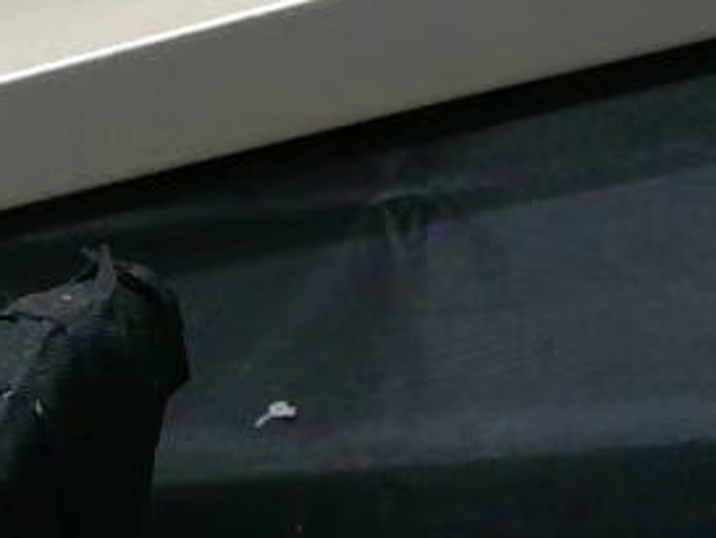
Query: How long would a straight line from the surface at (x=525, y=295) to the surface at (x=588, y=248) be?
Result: 1.4 centimetres.
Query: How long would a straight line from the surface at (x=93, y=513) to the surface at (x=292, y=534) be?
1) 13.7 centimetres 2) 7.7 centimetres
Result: 2) 7.7 centimetres
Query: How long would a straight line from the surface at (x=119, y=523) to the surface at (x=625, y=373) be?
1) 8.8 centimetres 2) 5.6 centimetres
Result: 1) 8.8 centimetres
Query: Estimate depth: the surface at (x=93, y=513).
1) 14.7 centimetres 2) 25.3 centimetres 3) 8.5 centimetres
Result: 3) 8.5 centimetres
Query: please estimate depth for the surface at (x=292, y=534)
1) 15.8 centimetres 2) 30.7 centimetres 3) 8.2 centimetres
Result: 1) 15.8 centimetres
